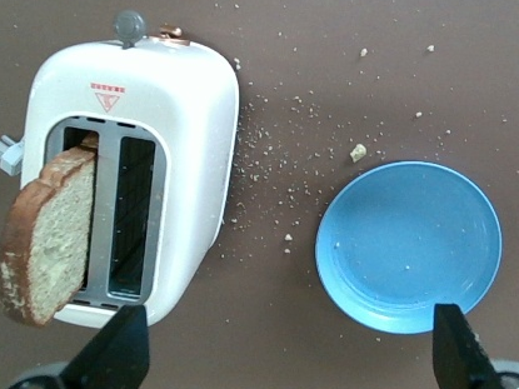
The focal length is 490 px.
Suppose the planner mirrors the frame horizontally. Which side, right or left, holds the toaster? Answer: right
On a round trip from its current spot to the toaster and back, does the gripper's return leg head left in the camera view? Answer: no
